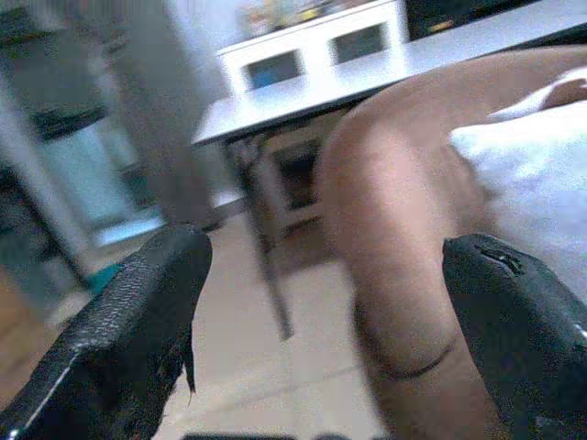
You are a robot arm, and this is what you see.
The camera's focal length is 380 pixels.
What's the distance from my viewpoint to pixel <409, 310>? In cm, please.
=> 52.1 cm
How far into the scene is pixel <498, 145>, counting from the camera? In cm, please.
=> 62.8 cm
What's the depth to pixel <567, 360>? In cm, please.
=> 6.3 cm
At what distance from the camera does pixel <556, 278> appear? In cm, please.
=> 7.3 cm
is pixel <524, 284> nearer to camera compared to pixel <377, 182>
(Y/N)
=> Y
